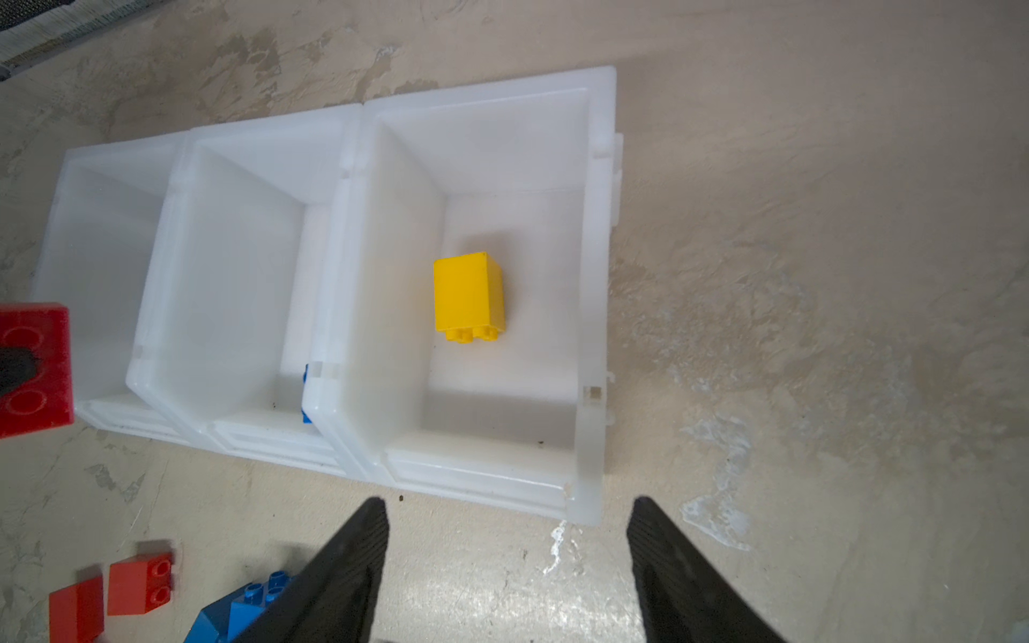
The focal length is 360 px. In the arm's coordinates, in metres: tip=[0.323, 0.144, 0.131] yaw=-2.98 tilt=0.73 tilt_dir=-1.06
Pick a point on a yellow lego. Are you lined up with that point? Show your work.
Yellow lego: pixel (466, 277)
Where the gripper would land if lowered vertically: (552, 471)
Error right in the picture ≈ -0.045 m
Error up in the picture ≈ 0.090 m
Picture right, in the arm's axes = (cos(yaw), sin(yaw)) = (cos(-2.98), sin(-2.98)) = (-0.987, -0.161)
Picture up, in the arm's axes = (-sin(yaw), cos(yaw)) = (0.161, -0.987)
Move = error right * picture right + error up * picture up = -0.045 * (-0.987, -0.161) + 0.090 * (0.161, -0.987) = (0.059, -0.082) m
Goal = tip + move = (0.323, 0.144) + (0.059, -0.082) = (0.382, 0.062) m
Distance to move = sqrt(0.059^2 + (-0.082)^2) = 0.101 m
Lined up (within 0.02 m)? 0.101 >= 0.02, so no
